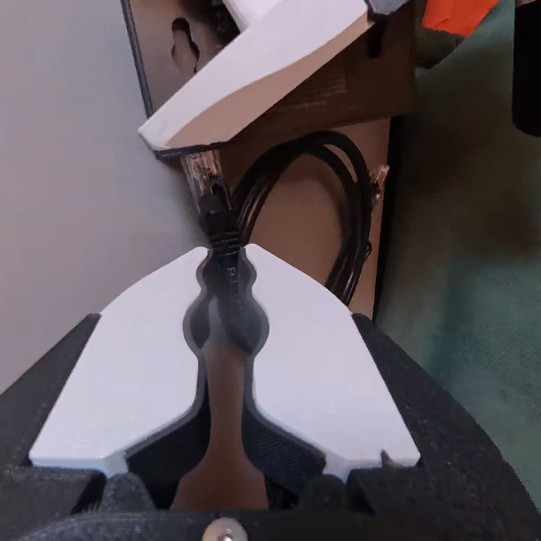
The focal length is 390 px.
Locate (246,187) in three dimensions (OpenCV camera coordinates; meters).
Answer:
(-0.011, -0.034, 0.161)

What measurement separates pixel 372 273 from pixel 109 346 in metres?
0.224

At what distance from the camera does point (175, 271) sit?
0.109m

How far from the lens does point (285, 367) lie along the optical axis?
8.1 centimetres

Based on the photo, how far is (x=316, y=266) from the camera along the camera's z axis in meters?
0.235

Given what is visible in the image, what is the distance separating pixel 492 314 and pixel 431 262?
0.046 metres

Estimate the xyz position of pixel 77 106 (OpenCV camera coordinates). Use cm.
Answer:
(-6.8, -5.7, 13.0)

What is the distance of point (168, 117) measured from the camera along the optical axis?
91mm

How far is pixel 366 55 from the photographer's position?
0.120 m

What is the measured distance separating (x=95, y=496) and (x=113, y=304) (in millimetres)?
47

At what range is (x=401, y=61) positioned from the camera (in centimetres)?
12.4

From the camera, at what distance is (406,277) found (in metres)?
0.276

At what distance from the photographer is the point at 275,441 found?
0.227 feet

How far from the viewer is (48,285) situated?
12.9 cm

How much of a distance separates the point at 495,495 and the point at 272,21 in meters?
0.095

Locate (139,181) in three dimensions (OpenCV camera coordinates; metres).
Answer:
(-0.052, -0.035, 0.150)
